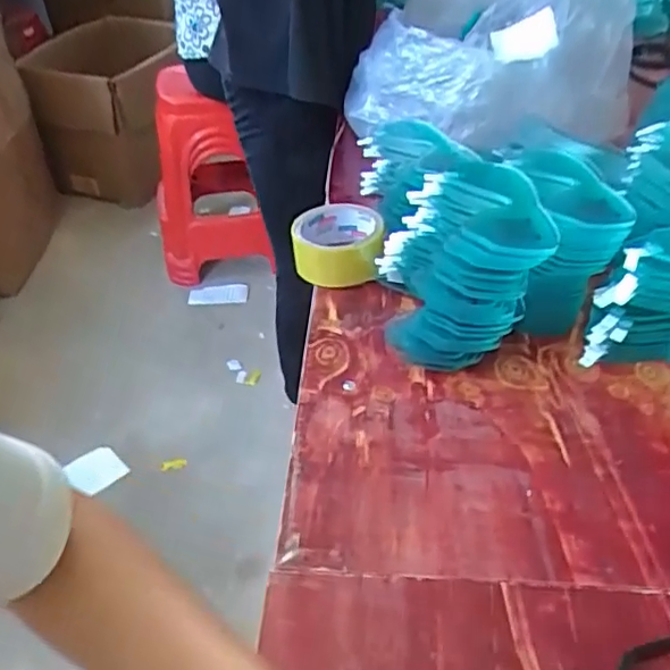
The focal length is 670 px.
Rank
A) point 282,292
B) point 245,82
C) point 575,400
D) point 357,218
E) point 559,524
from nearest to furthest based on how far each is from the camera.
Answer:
point 559,524 < point 575,400 < point 357,218 < point 245,82 < point 282,292

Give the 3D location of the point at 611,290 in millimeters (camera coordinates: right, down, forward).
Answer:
(228, -37, 553)

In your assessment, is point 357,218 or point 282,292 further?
point 282,292

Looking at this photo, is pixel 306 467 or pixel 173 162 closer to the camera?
pixel 306 467

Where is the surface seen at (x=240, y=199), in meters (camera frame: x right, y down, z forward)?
(-0.288, -0.412, 2.037)

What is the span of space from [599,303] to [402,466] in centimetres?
22.1

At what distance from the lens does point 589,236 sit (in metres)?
0.552

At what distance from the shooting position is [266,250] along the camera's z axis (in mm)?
1763

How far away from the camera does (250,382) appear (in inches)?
61.40

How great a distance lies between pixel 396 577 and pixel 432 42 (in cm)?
63.1

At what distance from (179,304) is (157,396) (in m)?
0.254

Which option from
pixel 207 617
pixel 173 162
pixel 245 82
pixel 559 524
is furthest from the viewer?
pixel 173 162

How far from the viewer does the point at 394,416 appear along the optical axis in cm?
53.1

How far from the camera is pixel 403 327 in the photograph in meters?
0.583

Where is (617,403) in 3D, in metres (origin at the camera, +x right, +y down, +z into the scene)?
(0.230, 0.056, 0.547)

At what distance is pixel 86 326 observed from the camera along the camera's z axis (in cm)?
186.8

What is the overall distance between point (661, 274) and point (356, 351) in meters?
0.259

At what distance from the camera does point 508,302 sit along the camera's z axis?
53.5 cm

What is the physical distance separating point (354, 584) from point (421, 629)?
4.9 cm

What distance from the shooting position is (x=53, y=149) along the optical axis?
209.5cm

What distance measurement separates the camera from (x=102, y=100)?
1.947 meters

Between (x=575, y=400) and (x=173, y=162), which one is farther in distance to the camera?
(x=173, y=162)

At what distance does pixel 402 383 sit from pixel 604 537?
19.3 centimetres
